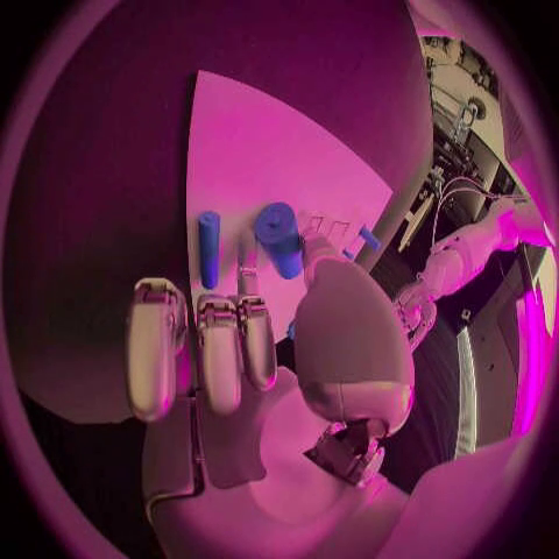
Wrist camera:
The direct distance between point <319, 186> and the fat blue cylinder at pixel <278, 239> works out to 7.0 cm.
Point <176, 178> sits 7.4 cm from the camera.
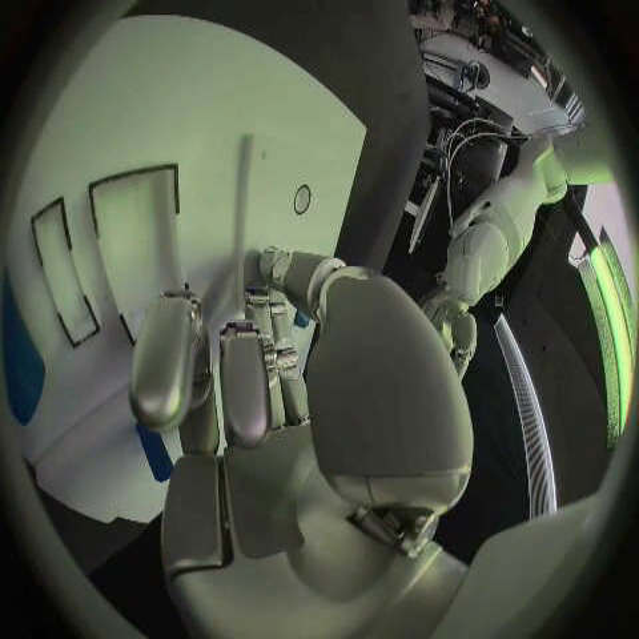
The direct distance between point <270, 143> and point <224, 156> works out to 3.4 cm.
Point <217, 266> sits 11.1 cm from the camera.
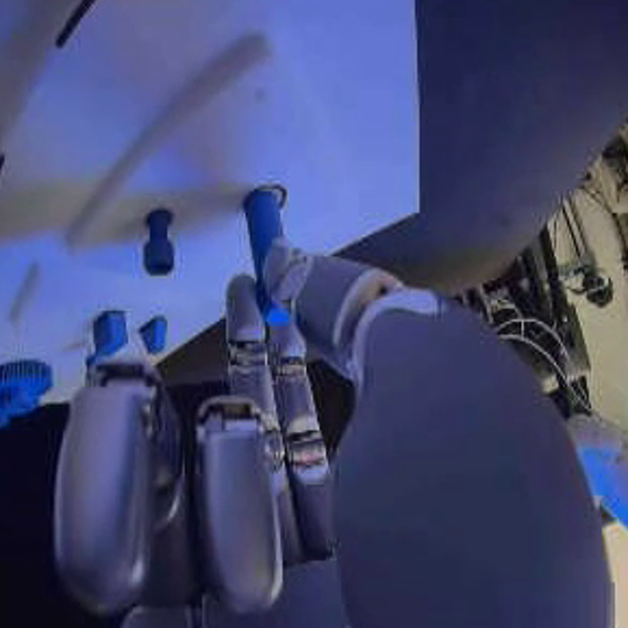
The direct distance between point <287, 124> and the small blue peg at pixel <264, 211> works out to 3.4 cm.
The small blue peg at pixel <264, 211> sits 13.1 cm from the camera.
